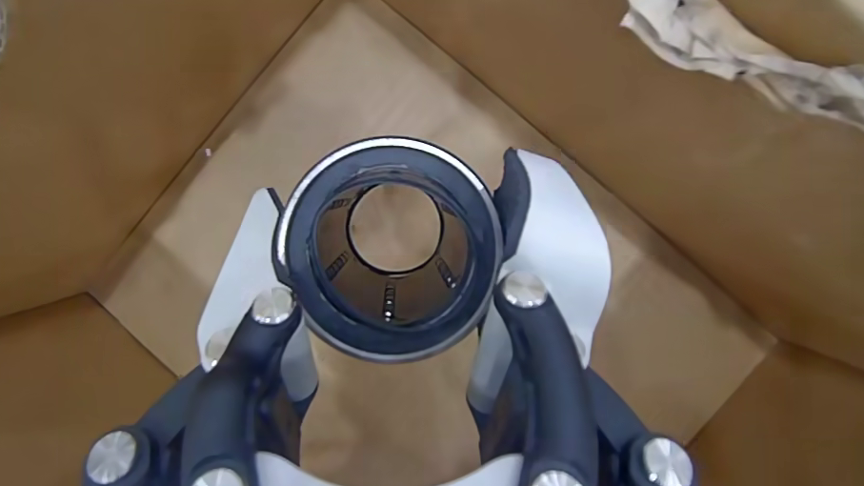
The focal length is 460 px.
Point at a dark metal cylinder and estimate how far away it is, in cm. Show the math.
Pixel: (302, 255)
Endpoints: (331, 152), (454, 344)
Span in pixels = √((454 − 331)² + (344 − 152)²) = 228 px
Actual span ≈ 4.7 cm
Distance from the camera = focal length × actual span / span in pixels = 460 × 4.7 / 228 = 9.5 cm
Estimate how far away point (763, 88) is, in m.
0.086
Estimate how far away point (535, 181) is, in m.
0.093
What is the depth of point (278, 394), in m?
0.083
